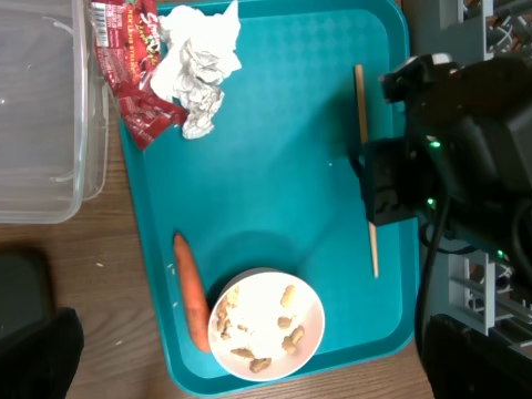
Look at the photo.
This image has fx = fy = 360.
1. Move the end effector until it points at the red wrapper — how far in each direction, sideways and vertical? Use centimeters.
left 11.0; up 7.5
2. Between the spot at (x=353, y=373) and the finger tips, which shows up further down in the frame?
the spot at (x=353, y=373)
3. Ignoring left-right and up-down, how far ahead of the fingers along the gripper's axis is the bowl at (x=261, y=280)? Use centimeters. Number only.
24.0
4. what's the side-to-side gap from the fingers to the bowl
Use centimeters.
right 0.8
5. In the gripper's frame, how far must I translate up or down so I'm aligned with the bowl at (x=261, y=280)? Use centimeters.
down 17.7
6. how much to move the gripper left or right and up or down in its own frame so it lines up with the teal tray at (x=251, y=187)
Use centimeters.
left 0.3; down 8.4
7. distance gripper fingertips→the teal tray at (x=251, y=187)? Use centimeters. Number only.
29.1
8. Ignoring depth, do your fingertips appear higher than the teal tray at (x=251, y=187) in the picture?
no
